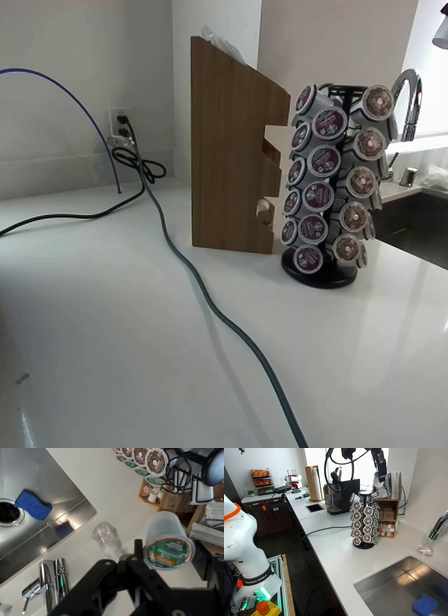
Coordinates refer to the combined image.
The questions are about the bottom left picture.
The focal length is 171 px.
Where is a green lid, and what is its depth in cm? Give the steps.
Position in the image: (169, 552)
Opposite edges: (147, 559), (190, 546)
Size in pixels = √((190 - 147)² + (559 - 546)²) = 45 px
Real size ≈ 3.9 cm
Depth = focal length · real size / size in pixels = 171 · 3.9 / 45 = 14.8 cm
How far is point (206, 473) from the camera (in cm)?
27.7
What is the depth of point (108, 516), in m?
0.66
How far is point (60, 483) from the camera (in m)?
0.68
